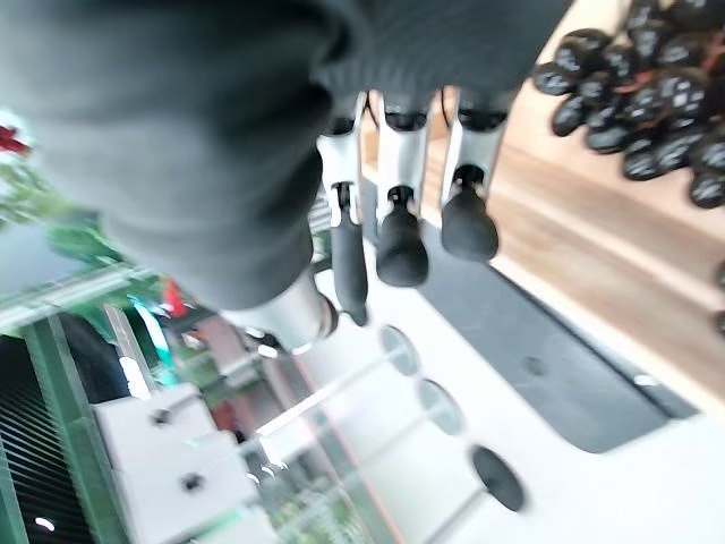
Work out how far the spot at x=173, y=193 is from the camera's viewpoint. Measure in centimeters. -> 6cm
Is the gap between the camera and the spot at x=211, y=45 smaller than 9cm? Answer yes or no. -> yes
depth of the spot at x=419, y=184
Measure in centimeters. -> 14cm
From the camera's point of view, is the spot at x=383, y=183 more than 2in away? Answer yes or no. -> yes
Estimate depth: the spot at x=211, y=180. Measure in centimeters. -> 6cm
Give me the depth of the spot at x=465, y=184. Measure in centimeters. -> 13cm
